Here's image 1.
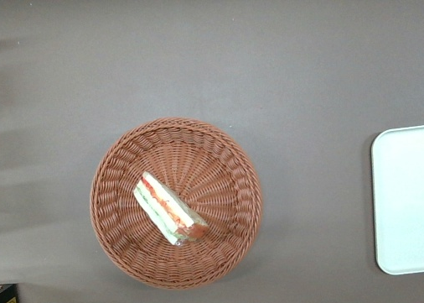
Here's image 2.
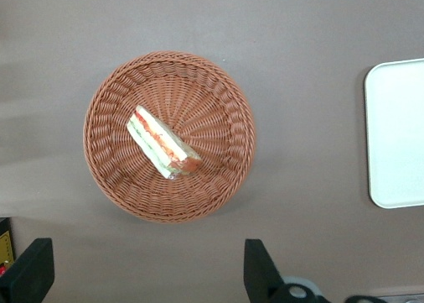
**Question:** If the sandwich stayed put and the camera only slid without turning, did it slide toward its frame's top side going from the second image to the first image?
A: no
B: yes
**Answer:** B

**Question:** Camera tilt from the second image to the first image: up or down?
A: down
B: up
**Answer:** B

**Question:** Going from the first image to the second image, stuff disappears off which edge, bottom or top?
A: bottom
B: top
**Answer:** B

